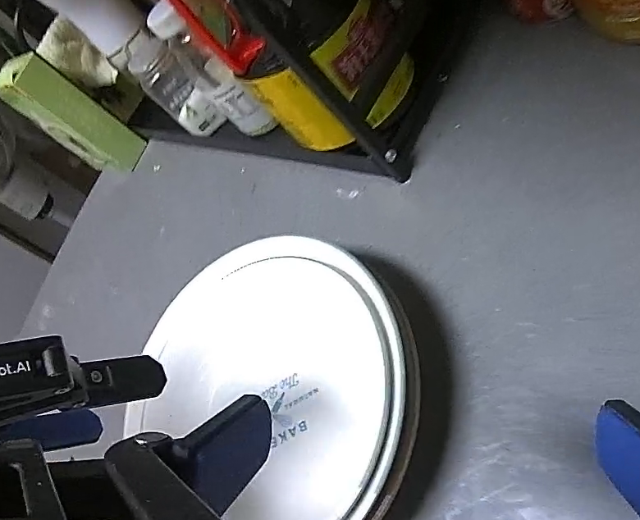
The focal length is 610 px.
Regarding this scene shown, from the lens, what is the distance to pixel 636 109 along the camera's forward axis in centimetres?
29.9

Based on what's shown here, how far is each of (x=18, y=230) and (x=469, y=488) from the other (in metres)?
1.375

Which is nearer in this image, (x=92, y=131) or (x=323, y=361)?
(x=323, y=361)

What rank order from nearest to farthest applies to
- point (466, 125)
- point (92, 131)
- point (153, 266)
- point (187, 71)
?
point (466, 125)
point (187, 71)
point (153, 266)
point (92, 131)

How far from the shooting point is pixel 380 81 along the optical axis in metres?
0.339

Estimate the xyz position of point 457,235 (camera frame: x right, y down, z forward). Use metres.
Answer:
(0.077, -0.014, 0.336)

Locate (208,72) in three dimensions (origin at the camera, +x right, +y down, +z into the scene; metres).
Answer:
(-0.090, -0.143, 0.451)

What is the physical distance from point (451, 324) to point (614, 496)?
0.410 ft

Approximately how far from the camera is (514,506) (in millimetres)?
250

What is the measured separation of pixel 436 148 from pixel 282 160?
13.2cm

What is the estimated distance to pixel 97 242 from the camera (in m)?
0.579

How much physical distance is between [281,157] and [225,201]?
0.058 meters

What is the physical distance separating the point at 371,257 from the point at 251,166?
158 millimetres

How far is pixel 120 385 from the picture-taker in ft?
0.747

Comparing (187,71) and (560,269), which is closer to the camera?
(560,269)

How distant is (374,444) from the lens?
0.844 feet

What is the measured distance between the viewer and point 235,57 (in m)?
0.339

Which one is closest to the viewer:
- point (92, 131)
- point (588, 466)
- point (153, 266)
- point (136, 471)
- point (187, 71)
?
point (136, 471)

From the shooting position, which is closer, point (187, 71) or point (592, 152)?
point (592, 152)

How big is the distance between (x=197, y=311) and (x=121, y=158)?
268mm

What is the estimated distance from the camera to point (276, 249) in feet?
1.180

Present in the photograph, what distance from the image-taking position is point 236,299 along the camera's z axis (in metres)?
0.380

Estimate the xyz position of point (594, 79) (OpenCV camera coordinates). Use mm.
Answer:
(160, -109, 325)
